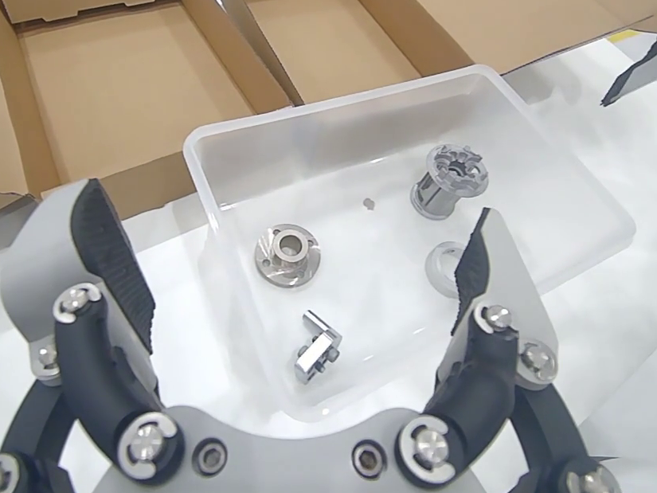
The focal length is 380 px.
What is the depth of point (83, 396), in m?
0.071
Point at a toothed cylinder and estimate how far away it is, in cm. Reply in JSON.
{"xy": [449, 179], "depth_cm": 33.6}
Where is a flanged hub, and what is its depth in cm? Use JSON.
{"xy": [288, 255], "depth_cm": 33.3}
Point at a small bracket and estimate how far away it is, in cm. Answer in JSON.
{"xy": [315, 355], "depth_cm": 27.6}
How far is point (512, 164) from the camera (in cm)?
35.8
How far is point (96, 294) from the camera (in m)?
0.086
